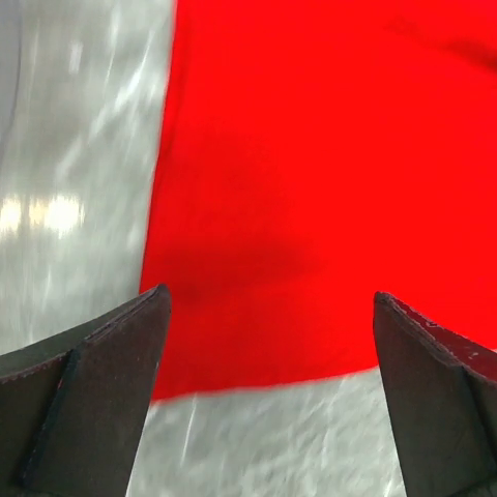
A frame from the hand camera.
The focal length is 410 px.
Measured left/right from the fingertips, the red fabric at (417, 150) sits 11 cm right.
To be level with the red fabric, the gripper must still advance 19 cm.
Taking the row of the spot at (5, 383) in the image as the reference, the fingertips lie above it.
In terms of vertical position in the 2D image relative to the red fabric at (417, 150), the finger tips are further down.
